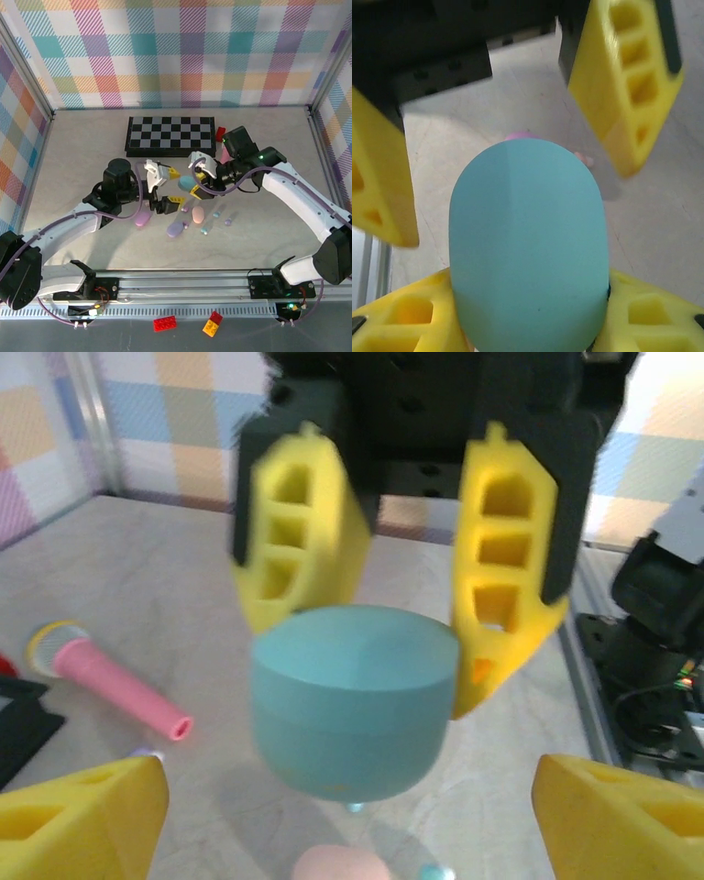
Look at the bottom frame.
Not the length, the width: how wide is the case at [355, 704]?
0.035m, roughly.
Out of the case at [355, 704] and the pink stick at [110, 682], which one is the farther away?
The pink stick is deeper.
